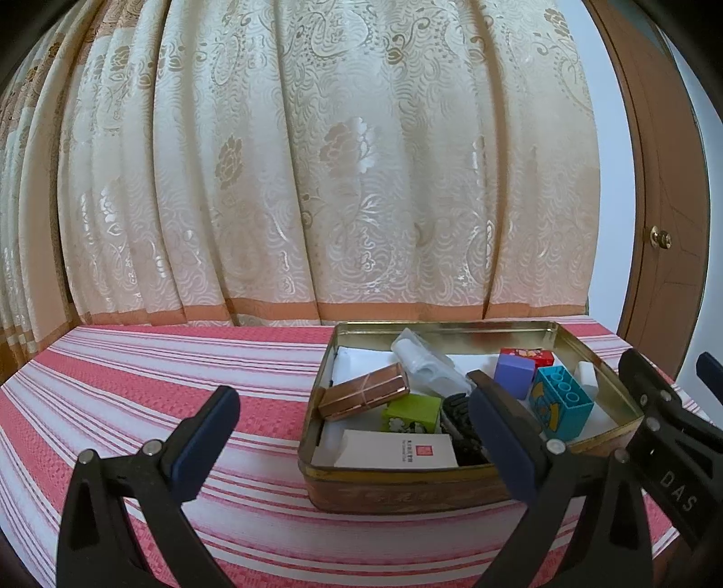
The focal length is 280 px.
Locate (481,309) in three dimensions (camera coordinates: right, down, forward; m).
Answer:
(0.212, -0.001, 0.427)

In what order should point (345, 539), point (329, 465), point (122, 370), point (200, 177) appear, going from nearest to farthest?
point (345, 539)
point (329, 465)
point (122, 370)
point (200, 177)

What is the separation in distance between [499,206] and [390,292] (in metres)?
0.219

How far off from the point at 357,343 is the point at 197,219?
0.307 meters

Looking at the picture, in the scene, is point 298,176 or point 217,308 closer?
point 298,176

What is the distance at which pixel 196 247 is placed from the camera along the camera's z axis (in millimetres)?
376

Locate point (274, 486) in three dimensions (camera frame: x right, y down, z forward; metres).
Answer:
(-0.058, 0.131, 0.170)

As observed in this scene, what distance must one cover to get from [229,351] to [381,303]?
0.238 metres

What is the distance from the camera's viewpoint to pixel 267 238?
14.87 inches

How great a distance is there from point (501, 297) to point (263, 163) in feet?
1.377

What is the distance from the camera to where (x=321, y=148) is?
1.116 ft

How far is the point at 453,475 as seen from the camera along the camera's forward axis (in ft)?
0.411

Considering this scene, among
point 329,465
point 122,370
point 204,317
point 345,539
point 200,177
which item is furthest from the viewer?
point 204,317

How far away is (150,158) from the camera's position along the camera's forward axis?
1.014 ft

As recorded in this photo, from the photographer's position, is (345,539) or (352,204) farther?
(352,204)

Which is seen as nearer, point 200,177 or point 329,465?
point 329,465

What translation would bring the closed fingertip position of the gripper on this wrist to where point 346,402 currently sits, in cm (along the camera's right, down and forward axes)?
(-0.5, 3.8, 7.9)

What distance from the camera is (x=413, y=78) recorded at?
30.8cm

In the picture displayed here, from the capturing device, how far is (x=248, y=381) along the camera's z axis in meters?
0.296

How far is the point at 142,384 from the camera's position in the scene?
27.2 cm

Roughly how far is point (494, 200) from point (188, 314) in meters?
0.538

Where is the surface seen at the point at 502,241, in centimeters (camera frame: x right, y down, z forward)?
(22.6, -10.4, 36.8)

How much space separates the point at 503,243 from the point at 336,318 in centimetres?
28.9

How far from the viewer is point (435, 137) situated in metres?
0.332

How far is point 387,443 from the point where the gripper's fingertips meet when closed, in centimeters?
7.2

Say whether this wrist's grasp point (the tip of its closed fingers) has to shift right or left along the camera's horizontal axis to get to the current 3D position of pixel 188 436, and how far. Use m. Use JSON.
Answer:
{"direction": "left", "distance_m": 0.052}

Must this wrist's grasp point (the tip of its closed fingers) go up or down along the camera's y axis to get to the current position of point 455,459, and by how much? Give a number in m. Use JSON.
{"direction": "down", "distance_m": 0.060}
